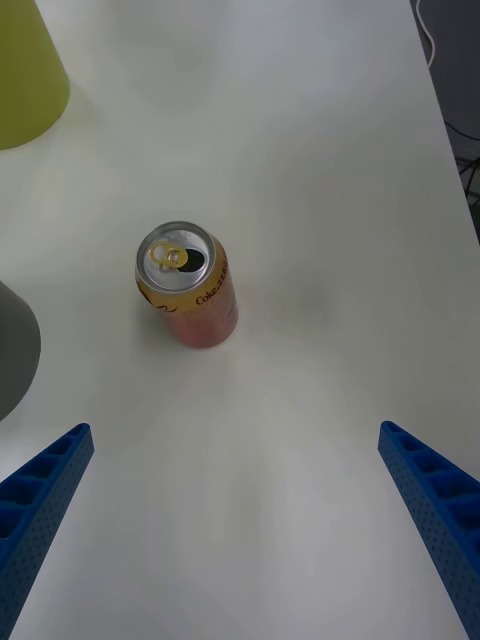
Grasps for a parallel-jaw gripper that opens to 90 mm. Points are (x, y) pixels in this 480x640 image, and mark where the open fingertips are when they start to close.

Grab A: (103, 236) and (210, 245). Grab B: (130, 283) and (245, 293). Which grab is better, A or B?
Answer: B

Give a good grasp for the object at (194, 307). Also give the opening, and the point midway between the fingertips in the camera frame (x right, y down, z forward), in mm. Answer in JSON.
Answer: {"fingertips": [[132, 306], [240, 255]], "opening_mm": 87, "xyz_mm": [-37, -30, 286]}

